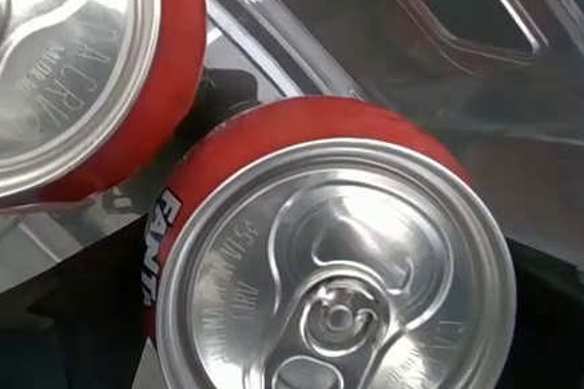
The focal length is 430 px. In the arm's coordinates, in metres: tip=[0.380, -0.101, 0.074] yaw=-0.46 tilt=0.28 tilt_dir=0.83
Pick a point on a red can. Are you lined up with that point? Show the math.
Red can: at (332, 257)
Spot straight below the gripper: (300, 223)
Gap right in the picture ~ -0.002 m
Gap up in the picture ~ 0.007 m (measured parallel to the ground, though from here the point appears below the landing spot)
Picture right, in the arm's axes = (cos(yaw), sin(yaw)) = (cos(-0.46), sin(-0.46)) = (0.896, -0.444)
Picture up, in the arm's axes = (-sin(yaw), cos(yaw)) = (0.444, 0.896)
Move = gap right * picture right + gap up * picture up = -0.002 * (0.896, -0.444) + 0.007 * (0.444, 0.896) = (0.001, 0.007) m
Target = tip + move = (0.380, -0.101) + (0.001, 0.007) = (0.381, -0.094) m
Length of the move = sqrt(0.001**2 + 0.007**2) = 0.007 m
Lined up (within 0.02 m)? 0.007 < 0.02, so yes
